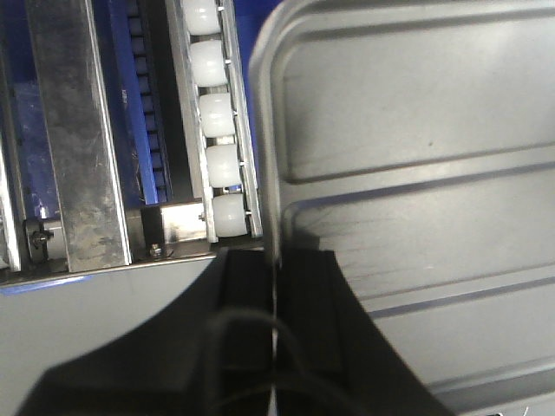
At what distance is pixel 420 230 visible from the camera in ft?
0.452

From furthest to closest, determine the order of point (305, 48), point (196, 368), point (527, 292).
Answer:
point (527, 292)
point (305, 48)
point (196, 368)

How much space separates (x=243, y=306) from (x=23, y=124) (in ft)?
0.899

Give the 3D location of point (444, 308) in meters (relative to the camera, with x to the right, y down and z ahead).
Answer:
(0.059, 0.040, 0.145)

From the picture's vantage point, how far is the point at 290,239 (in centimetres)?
12.4

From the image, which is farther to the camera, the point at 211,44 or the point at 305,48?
the point at 211,44

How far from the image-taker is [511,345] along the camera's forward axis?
15.3 centimetres

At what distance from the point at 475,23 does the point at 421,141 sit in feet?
0.115

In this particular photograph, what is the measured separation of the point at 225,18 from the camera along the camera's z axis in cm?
29.4

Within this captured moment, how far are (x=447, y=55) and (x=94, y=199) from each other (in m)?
0.221

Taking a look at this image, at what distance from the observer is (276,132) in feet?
0.381

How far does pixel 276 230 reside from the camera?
0.117 m

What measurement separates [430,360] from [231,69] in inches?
8.61

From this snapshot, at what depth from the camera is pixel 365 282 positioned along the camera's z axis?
13.9cm

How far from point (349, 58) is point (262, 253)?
5.7 cm

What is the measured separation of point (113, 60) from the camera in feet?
0.964

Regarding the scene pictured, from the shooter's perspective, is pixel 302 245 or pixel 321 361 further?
pixel 302 245

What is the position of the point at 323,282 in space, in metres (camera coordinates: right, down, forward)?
(0.012, 0.021, 0.096)

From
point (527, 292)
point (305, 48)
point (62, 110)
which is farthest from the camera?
point (62, 110)

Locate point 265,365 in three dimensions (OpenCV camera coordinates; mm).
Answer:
(0, 31, 76)

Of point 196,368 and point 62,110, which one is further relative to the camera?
point 62,110

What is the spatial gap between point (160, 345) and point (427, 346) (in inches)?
4.33

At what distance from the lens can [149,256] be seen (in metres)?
0.290
